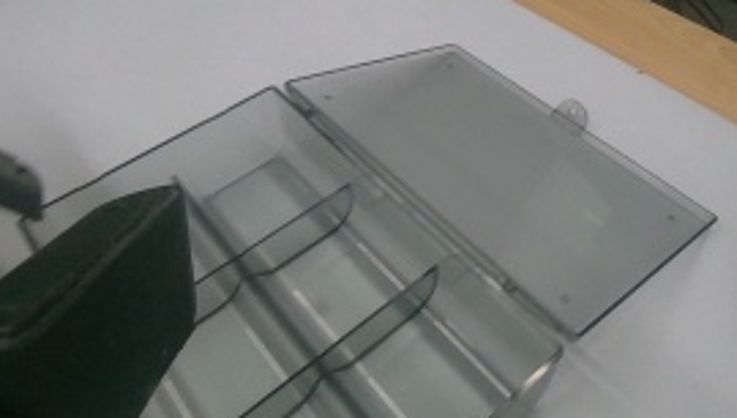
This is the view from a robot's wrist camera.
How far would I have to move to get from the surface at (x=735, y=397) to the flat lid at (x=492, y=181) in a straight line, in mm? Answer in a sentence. In the real scene, the surface at (x=735, y=397) and the flat lid at (x=492, y=181) are separated by 138 mm, point to point.
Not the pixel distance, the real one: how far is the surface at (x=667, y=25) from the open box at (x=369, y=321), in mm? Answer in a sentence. The distance of the surface at (x=667, y=25) from the open box at (x=369, y=321) is about 321 mm.
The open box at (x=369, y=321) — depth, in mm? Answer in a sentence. Measured from the camera, the open box at (x=369, y=321) is 232 mm away.
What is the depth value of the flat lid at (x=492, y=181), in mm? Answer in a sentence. Seen from the camera, the flat lid at (x=492, y=181) lies at a depth of 299 mm.
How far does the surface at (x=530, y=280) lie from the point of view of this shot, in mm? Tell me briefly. The surface at (x=530, y=280) is at a depth of 262 mm.
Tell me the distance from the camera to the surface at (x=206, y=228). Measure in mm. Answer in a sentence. Along the camera's viewing axis, the surface at (x=206, y=228) is 290 mm out.
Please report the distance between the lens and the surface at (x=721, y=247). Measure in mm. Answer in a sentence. Along the camera's viewing axis, the surface at (x=721, y=247) is 269 mm out.
